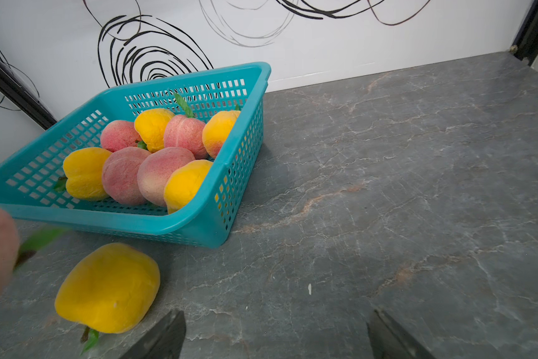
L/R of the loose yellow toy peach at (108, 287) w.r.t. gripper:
left
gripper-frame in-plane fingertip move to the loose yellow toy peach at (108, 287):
left 14.9 centimeters; down 7.1 centimeters
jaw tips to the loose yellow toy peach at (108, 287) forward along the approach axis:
5.8 centimeters
